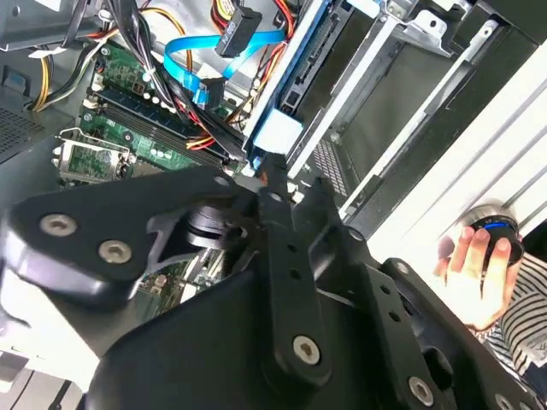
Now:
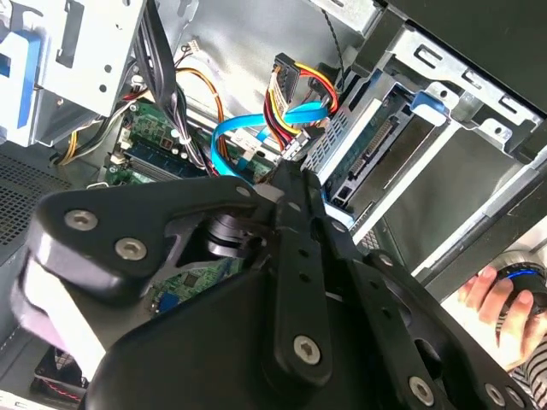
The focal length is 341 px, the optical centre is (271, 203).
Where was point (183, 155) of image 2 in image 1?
[154, 100]
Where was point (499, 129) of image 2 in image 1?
[434, 22]
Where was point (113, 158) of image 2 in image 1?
[85, 102]
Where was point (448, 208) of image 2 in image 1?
hidden
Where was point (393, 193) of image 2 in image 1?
[340, 97]
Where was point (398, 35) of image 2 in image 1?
out of view
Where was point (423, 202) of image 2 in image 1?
[383, 133]
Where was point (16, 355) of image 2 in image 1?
out of view
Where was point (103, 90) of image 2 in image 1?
out of view
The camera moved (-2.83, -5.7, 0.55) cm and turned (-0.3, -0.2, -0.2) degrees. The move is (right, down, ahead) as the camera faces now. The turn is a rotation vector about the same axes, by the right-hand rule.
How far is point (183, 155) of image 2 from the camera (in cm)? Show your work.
Same point in image 1: (154, 100)
Lens distortion: small
With the camera's turn undone = (154, 100) rotated by (0.3, 0.2, 0.2) degrees = (156, 98)
Parallax in y = 98 - 155 = -57 px
Pixels from centre = 98 - 203 = -105 px
Depth = (focal length · move down - pixels from centre · move ahead) / parallax = (341 · (-5.7) - (-105) · 0.55) / (-57) = (-1943.7 - (-57.75)) / (-57) = -1885.95 / (-57) = 33.1 cm
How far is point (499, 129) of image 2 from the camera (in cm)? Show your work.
Same point in image 1: (434, 22)
Lens distortion: small
With the camera's turn undone = (434, 22) rotated by (0.3, 0.2, 0.2) degrees = (437, 20)
Parallax in y = 20 - 129 = -109 px
Pixels from centre = 20 - 203 = -183 px
Depth = (focal length · move down - pixels from centre · move ahead) / parallax = (341 · (-5.7) - (-183) · 0.55) / (-109) = (-1943.7 - (-100.65)) / (-109) = -1843.05 / (-109) = 16.9 cm
